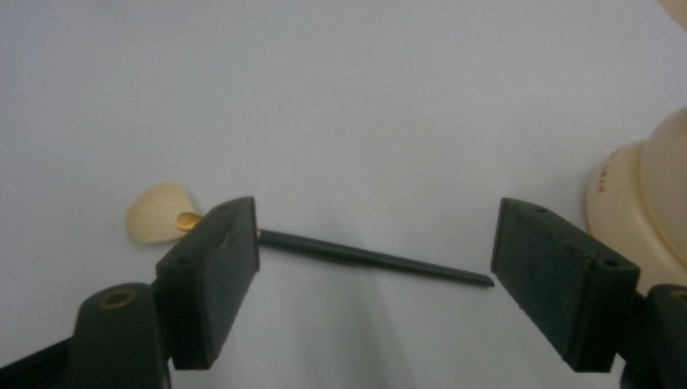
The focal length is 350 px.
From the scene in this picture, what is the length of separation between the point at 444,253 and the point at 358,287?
0.156 feet

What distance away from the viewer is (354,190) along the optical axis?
184 mm

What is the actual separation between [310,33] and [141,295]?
0.208 metres

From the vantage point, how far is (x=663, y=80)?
26.8cm

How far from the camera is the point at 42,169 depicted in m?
0.162

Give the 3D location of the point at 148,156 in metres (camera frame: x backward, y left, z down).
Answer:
(-0.174, 0.097, -0.019)

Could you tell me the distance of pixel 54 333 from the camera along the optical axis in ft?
0.443

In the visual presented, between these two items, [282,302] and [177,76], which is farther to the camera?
[177,76]

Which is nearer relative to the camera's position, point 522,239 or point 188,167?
point 522,239

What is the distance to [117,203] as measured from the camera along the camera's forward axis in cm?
16.1

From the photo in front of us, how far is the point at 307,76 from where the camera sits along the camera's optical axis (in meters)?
0.213

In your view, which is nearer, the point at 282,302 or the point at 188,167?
the point at 282,302

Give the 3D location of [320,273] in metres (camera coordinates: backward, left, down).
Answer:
(-0.162, 0.011, 0.036)

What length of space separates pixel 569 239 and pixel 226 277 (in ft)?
0.240

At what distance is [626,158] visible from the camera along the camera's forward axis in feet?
0.562

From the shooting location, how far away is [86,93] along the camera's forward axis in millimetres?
184

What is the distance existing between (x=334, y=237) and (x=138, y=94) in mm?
131
